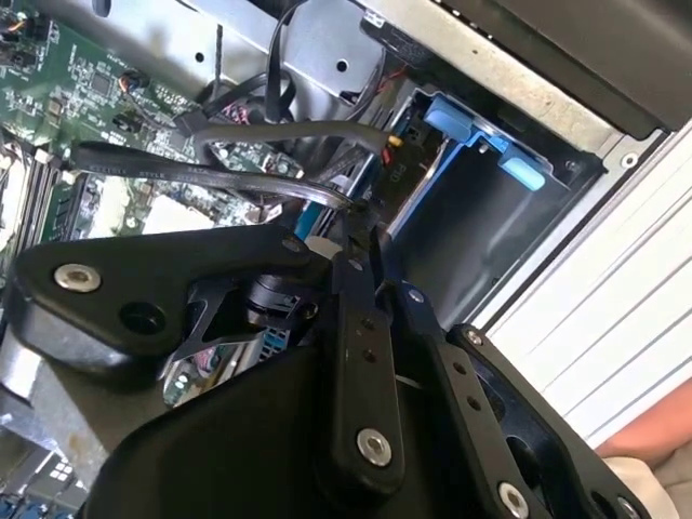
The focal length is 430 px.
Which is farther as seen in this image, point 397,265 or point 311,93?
point 311,93

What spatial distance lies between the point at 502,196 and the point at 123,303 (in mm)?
183

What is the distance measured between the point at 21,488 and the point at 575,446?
15.26 inches

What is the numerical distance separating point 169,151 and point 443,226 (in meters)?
0.196

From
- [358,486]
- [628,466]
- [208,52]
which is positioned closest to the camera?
[358,486]

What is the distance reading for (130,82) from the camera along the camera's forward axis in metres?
0.265

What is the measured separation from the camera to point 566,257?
334 millimetres

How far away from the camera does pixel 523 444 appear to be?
94 mm

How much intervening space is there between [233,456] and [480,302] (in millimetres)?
138

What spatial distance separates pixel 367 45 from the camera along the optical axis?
0.624ft

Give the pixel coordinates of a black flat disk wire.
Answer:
(250,178)

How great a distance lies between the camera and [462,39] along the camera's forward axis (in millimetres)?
124

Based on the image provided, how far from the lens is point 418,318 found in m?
0.111

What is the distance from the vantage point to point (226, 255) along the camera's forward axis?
9.4 centimetres

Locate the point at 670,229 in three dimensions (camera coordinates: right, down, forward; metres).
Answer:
(0.243, -0.022, 0.316)

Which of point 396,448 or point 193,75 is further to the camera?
point 193,75

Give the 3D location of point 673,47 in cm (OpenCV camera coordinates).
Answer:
(9.3, -6.0, 12.0)

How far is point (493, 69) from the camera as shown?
127mm
